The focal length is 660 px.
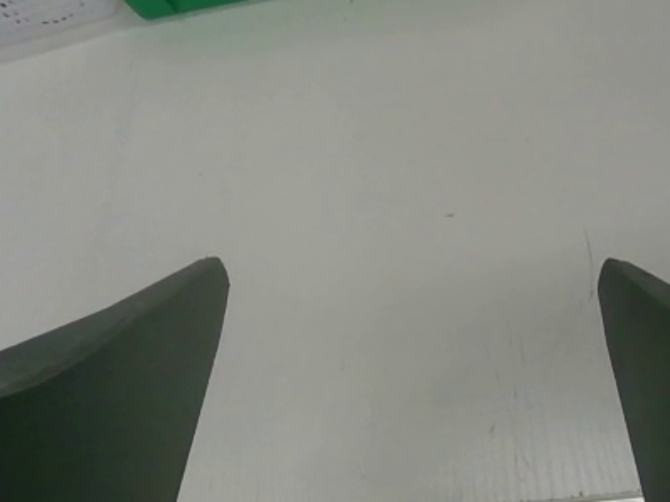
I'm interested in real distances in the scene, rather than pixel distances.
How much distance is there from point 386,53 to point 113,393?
46.5 cm

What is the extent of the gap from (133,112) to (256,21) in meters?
0.14

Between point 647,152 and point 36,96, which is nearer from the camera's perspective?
point 647,152

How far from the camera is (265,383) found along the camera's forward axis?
0.44 meters

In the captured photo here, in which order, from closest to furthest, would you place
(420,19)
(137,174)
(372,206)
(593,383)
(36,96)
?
1. (593,383)
2. (372,206)
3. (420,19)
4. (137,174)
5. (36,96)

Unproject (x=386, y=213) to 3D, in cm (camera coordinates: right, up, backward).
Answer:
(3.7, 2.7, -46.1)

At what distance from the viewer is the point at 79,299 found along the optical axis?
0.53m

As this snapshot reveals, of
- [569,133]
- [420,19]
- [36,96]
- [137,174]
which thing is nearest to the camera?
[569,133]

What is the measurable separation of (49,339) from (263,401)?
34.5 centimetres

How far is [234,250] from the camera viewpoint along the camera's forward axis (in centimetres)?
49.6

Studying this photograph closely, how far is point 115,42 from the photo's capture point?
0.66 m

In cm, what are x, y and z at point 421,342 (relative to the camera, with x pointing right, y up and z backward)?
(5.5, -5.7, -41.3)

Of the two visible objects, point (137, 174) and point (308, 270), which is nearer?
point (308, 270)

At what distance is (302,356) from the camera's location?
44.0cm

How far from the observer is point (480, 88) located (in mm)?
476

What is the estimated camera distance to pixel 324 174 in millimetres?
495

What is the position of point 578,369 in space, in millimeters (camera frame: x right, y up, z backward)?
(140, -69, -371)

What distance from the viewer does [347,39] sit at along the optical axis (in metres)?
0.55

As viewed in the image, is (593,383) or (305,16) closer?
(593,383)

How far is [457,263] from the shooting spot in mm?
425

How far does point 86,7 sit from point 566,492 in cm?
59.8

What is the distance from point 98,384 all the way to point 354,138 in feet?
1.37

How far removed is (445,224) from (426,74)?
0.438ft
